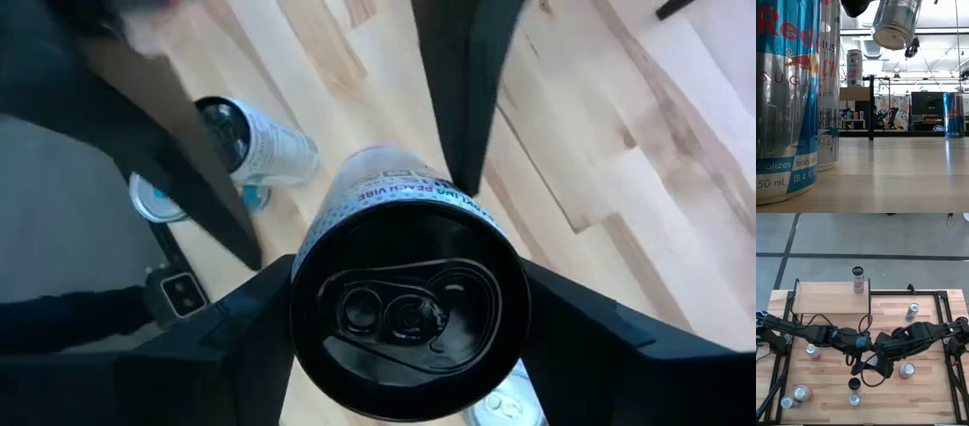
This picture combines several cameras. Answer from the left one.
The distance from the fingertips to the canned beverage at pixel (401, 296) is 21 mm.
